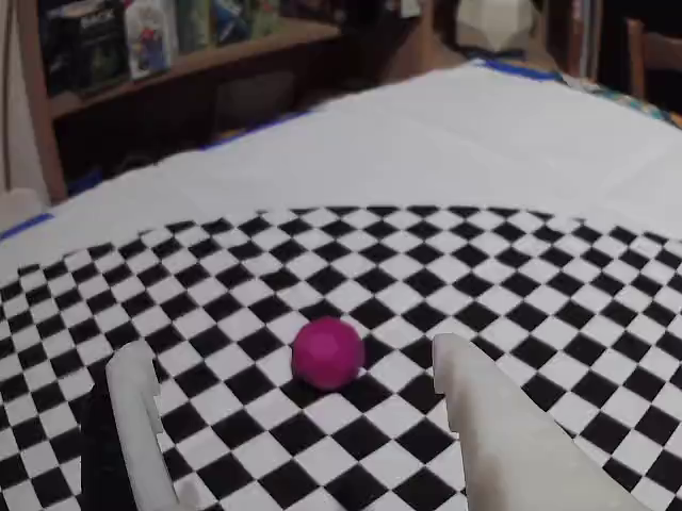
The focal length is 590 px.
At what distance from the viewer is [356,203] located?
41.9 cm

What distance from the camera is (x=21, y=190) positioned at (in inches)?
38.12

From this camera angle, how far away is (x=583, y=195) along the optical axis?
16.90 inches

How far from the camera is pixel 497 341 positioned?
29.9cm

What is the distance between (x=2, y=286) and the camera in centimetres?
33.8

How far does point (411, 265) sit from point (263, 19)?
2.447ft

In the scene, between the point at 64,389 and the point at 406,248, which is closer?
the point at 64,389

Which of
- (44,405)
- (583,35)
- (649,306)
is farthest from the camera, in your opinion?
(583,35)

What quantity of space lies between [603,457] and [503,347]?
8.5 centimetres

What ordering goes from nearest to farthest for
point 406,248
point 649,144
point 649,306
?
point 649,306, point 406,248, point 649,144

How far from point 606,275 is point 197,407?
0.252 m

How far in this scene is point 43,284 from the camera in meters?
0.341

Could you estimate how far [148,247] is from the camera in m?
0.377

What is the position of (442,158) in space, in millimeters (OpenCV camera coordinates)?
(49, -77, 481)

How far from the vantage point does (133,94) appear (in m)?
1.078

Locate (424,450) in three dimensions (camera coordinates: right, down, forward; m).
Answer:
(0.018, 0.087, 0.242)

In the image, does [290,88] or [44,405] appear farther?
[290,88]

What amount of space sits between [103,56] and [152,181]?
428 millimetres

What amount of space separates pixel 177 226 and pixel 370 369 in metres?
0.198

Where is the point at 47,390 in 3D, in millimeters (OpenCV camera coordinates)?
(-185, 77, 262)

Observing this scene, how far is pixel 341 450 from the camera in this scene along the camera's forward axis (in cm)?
24.3

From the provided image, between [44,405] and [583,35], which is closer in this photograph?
[44,405]

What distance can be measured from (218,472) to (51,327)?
0.162 m
